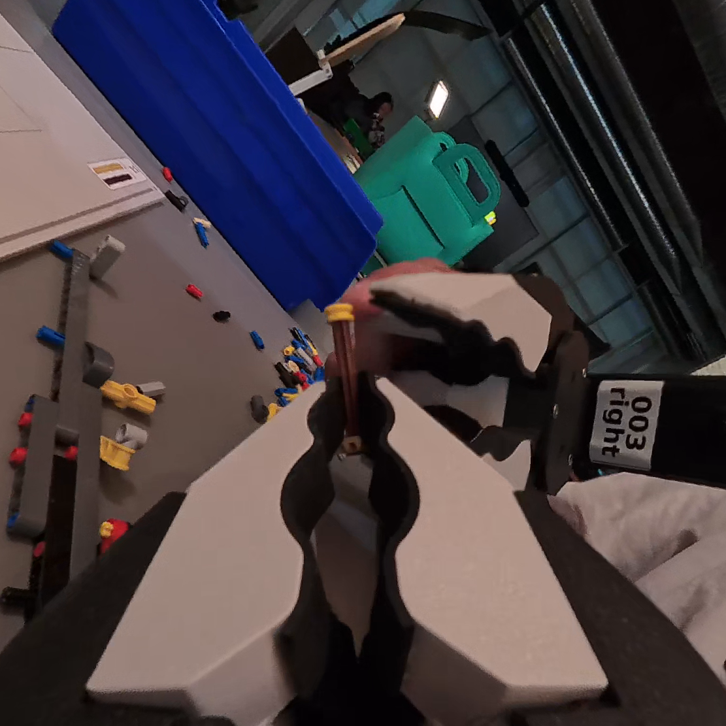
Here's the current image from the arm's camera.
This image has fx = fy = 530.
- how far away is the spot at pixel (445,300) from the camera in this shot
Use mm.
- Depth: 147 millimetres.
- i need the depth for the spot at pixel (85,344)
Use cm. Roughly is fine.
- Looks like 22 centimetres.
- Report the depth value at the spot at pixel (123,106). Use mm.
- Roughly 444 millimetres from the viewpoint.
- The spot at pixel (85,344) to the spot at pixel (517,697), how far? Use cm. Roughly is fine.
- Best guess: 21 centimetres.
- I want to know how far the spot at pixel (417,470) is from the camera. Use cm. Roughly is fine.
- Roughly 10 centimetres from the viewpoint.
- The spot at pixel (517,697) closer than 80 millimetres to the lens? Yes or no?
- yes
